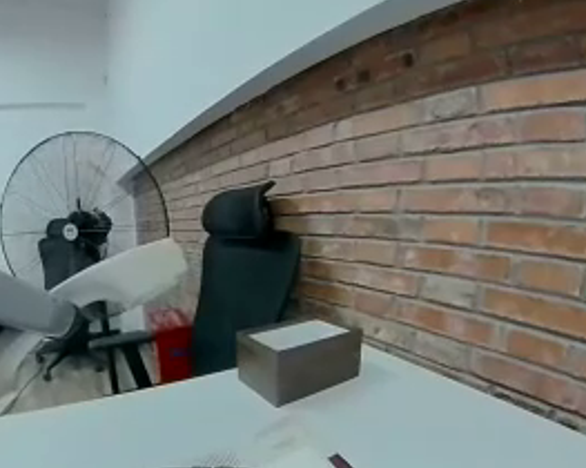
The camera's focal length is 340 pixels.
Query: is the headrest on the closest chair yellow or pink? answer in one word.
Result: black
Query: So is the point at (125,275) further from the camera than 40cm, would you say?
Result: No.
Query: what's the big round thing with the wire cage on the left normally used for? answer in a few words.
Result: blowing air to cool people
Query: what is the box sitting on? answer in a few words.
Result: a white table
